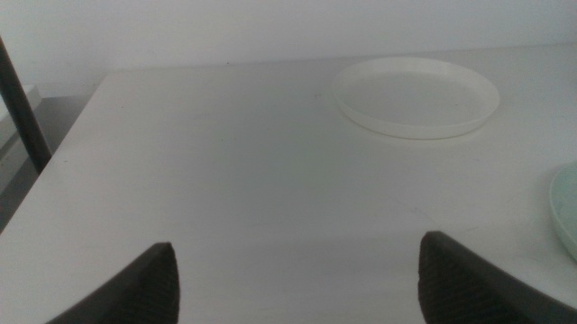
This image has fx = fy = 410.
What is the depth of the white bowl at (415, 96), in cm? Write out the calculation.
True size ≈ 19.2 cm
Opposite edges: (331, 92), (499, 105)
Size in the image = √((499 − 331)² + (105 − 92)²) = 169 px
Distance from the camera = focal length × true size ÷ size in the image = 410 × 19.2 ÷ 169 = 46.6 cm
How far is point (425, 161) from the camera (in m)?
0.401
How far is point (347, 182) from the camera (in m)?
0.378
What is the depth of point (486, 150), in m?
0.413
